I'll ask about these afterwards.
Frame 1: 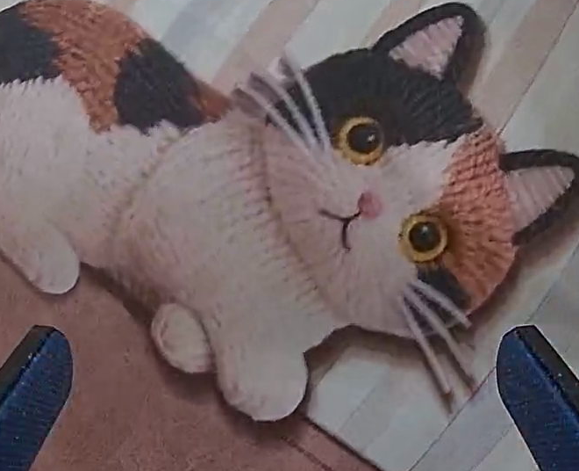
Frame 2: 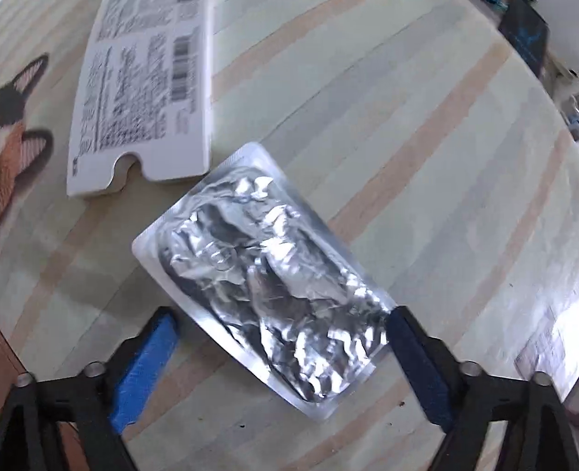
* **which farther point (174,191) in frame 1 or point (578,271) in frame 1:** point (174,191) in frame 1
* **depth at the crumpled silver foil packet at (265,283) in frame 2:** 0.110 metres
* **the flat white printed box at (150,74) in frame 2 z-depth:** 0.106 metres
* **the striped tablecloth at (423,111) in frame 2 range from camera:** 0.122 metres
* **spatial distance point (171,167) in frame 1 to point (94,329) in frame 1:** 0.069 metres
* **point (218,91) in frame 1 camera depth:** 0.191 metres
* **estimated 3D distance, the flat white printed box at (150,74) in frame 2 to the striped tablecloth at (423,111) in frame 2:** 0.134 metres
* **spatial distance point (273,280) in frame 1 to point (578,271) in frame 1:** 0.105 metres
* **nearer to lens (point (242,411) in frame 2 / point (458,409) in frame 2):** point (458,409) in frame 2
